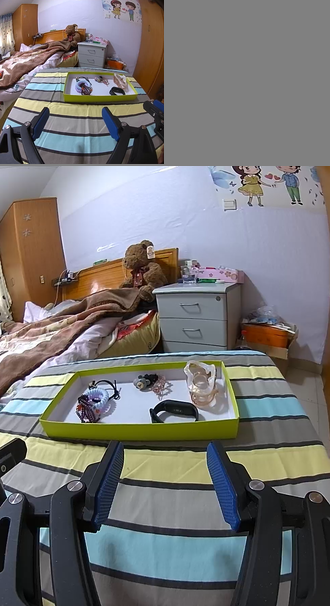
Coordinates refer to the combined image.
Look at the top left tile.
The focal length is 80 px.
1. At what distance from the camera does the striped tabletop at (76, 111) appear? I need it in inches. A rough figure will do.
around 8 inches
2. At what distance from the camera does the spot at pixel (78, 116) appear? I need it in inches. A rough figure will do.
around 8 inches
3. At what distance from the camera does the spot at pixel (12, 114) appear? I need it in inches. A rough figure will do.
around 7 inches
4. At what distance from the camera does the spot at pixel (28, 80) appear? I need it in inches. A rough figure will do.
around 18 inches
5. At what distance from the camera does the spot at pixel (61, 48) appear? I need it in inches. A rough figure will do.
around 39 inches
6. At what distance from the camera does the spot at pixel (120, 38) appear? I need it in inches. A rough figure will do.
around 44 inches
